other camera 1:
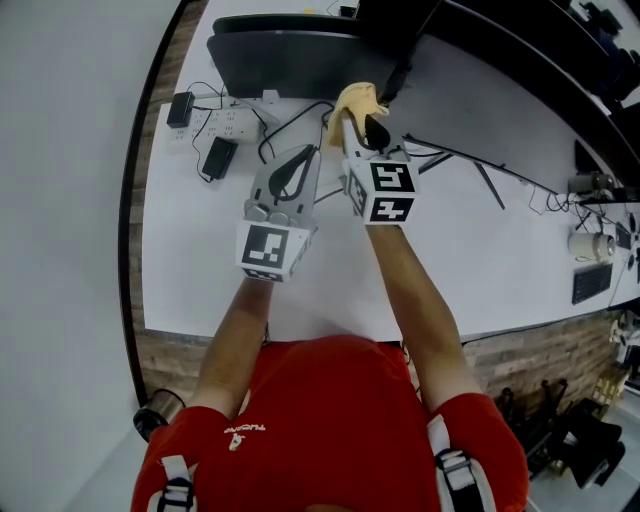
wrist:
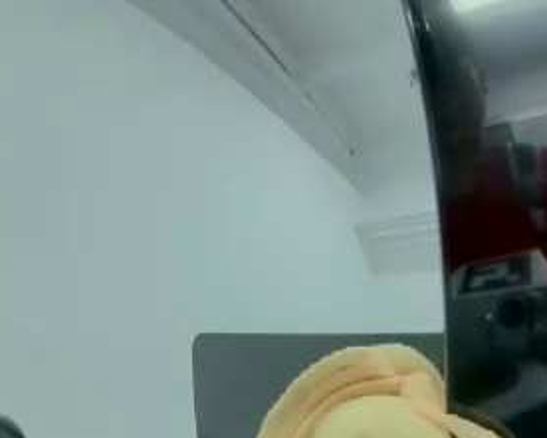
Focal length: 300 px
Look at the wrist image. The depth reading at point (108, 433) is 0.79 m.
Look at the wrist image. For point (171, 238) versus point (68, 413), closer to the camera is point (68, 413).
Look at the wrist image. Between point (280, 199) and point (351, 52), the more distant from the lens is point (351, 52).
